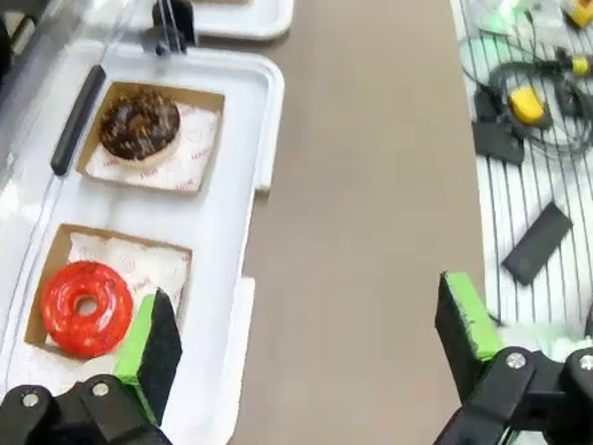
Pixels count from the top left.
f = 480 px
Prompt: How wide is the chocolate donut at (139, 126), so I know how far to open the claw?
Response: 90 millimetres.

